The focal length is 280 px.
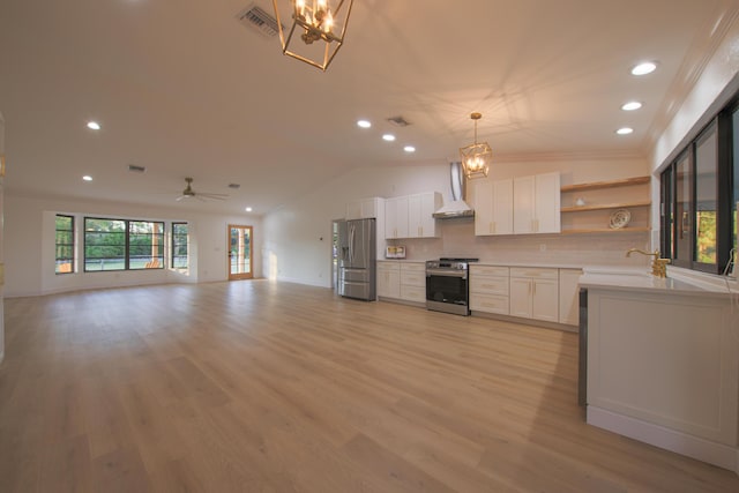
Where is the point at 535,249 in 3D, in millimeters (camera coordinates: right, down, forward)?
(2687, 56, 4590)

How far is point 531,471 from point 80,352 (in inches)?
171

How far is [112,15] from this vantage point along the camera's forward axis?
93.4 inches

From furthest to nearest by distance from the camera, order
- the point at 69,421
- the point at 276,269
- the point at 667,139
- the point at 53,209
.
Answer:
the point at 276,269 > the point at 53,209 > the point at 667,139 > the point at 69,421

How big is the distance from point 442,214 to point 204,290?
669 cm

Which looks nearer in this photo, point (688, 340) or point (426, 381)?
point (688, 340)

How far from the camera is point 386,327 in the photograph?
411 cm

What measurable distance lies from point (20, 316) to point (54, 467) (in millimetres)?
5245

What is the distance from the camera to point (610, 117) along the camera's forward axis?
3094 mm

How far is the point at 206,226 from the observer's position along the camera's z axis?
31.5 feet

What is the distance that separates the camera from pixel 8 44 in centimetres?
280

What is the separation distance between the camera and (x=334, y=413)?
6.47ft

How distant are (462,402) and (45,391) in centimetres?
327

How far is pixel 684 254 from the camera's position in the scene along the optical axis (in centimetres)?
268

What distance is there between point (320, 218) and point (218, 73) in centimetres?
549

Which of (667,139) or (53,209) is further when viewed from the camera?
(53,209)

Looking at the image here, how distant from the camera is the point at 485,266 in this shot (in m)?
4.48

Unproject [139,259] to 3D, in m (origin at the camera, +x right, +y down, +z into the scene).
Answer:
(-7.19, 0.40, 8.84)

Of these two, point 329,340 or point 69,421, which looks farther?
point 329,340

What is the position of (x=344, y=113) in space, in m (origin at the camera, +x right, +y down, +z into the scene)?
(-0.34, -1.81, 3.86)

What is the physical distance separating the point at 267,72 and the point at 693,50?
353 centimetres

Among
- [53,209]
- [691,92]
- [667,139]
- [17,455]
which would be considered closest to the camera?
[17,455]

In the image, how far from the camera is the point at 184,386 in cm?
237
